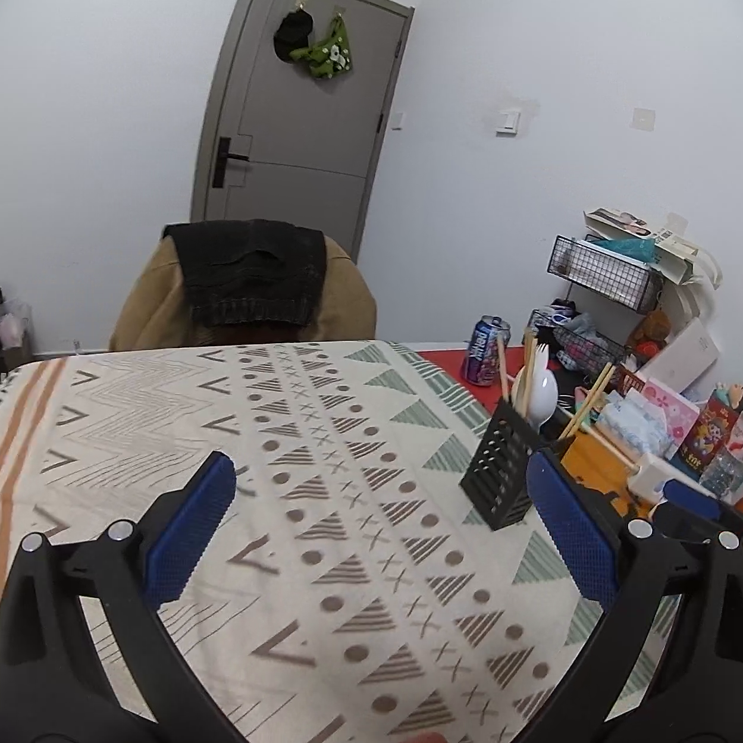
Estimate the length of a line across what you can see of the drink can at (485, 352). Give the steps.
Physical size ≈ 12.2 cm
Opposite edges: (475, 384), (497, 316)
Size in the image = √((497 - 475)² + (384 - 316)²) = 71 px
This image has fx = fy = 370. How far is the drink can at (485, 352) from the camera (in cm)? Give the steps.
Depth = focal length × physical size / size in the image = 370 × 12.2 / 71 = 63.6 cm
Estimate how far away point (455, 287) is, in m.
1.315
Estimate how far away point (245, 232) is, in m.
0.643
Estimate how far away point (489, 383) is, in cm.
62.3
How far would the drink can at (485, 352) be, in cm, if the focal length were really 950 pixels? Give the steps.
Depth = focal length × physical size / size in the image = 950 × 12.2 / 71 = 163.2 cm
